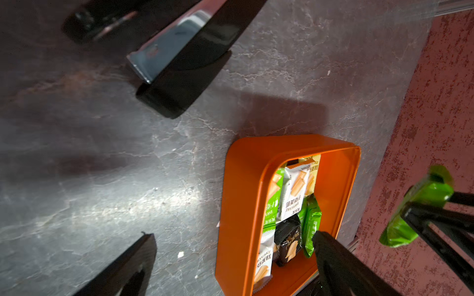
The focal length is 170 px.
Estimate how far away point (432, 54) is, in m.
0.493
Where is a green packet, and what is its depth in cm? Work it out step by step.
Position in the image: (313, 211)
Opposite edges: (306, 256), (315, 198)
Apparent size = √((315 - 306)² + (256 - 198)²) = 59 px
Real size ≈ 8.8 cm
Distance = focal length × real size / apparent size = 170 × 8.8 / 59 = 25.4 cm
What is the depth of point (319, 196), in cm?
28.9
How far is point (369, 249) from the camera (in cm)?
61.1
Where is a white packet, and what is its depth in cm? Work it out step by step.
Position in the image: (297, 172)
Opposite edges: (284, 219), (300, 163)
Apparent size = √((300 - 284)² + (219 - 163)²) = 58 px
Real size ≈ 7.2 cm
Distance = focal length × real size / apparent size = 170 × 7.2 / 58 = 21.1 cm
